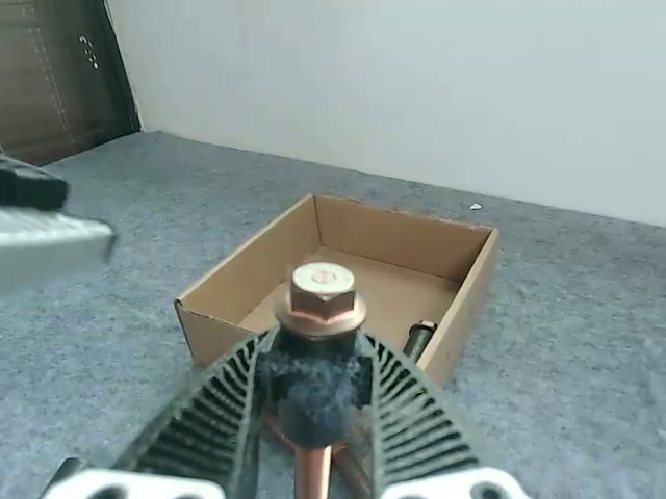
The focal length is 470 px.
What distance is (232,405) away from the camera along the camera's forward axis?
91 mm

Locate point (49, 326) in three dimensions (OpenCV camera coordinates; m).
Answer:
(-0.215, 0.056, 0.344)

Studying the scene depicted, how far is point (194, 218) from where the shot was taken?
47.7 centimetres

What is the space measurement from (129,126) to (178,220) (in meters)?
0.35

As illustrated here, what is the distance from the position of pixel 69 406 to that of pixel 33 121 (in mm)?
506

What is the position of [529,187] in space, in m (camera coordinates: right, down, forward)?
(0.178, -0.060, 0.455)

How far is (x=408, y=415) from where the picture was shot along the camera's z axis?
9.0 cm

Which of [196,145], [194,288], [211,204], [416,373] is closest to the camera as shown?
[416,373]

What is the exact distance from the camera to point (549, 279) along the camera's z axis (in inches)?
13.99

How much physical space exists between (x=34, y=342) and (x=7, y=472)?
0.359 ft

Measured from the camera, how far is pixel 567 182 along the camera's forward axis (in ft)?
1.42

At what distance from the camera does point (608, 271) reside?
0.36m

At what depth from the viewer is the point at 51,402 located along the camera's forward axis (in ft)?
0.92

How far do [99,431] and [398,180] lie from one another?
37.2cm

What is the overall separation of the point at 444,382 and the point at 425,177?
29.1cm

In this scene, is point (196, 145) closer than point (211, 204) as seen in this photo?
No

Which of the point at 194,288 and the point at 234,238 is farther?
the point at 234,238

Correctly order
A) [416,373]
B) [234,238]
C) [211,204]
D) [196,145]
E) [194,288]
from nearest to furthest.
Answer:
[416,373] < [194,288] < [234,238] < [211,204] < [196,145]

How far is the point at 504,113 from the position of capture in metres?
0.43

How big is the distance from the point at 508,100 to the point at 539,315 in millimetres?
210

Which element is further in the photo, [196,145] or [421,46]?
[196,145]

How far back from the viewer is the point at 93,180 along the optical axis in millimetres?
580

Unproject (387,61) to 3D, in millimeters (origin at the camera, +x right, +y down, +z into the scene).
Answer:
(43, -187, 469)
